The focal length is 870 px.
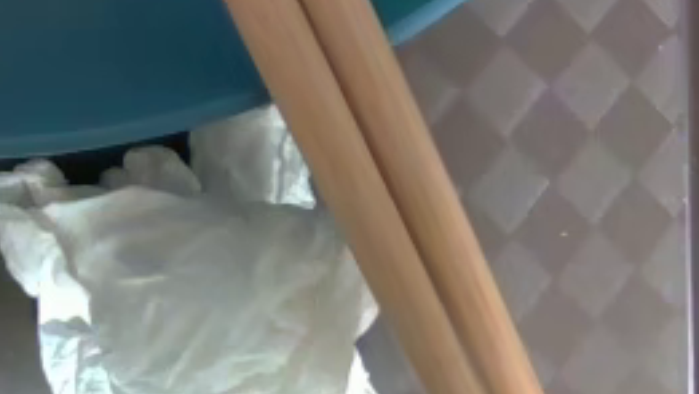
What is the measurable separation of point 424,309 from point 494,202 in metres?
0.074

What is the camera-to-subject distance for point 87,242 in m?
0.114

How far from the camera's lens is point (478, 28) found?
163 millimetres

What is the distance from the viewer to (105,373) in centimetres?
11.7

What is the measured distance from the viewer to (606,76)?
0.174 metres

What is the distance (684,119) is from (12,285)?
129 mm

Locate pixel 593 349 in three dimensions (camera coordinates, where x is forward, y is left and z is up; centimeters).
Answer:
(17.5, -4.5, -2.9)

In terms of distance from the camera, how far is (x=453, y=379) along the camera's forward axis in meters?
0.098

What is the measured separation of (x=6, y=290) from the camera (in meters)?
0.133

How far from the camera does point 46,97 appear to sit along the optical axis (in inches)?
3.80

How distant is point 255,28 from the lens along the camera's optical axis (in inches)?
3.55

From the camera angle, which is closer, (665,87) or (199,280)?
(199,280)

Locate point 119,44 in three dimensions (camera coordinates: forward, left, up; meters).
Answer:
(0.112, 0.030, 0.020)

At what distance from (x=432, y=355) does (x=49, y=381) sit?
6.3 centimetres

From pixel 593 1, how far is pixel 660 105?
24 millimetres

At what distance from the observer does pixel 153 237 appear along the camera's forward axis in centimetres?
10.8

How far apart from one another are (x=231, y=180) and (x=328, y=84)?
1.48 inches

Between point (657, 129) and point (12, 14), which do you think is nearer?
point (12, 14)

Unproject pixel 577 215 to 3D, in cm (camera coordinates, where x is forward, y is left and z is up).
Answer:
(17.3, -4.1, -0.4)

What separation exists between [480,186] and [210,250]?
72mm
